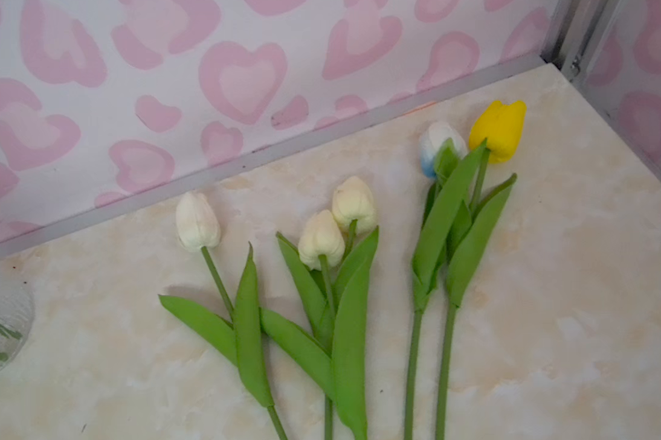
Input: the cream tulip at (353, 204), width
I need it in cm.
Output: roughly 3.1 centimeters
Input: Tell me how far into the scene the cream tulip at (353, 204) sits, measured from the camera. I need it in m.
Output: roughly 0.295 meters
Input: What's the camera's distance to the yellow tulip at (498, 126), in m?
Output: roughly 0.298 meters
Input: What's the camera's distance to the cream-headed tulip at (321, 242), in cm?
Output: roughly 28.3 centimeters
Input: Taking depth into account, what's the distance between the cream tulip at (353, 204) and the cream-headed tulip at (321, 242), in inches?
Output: roughly 1.5 inches
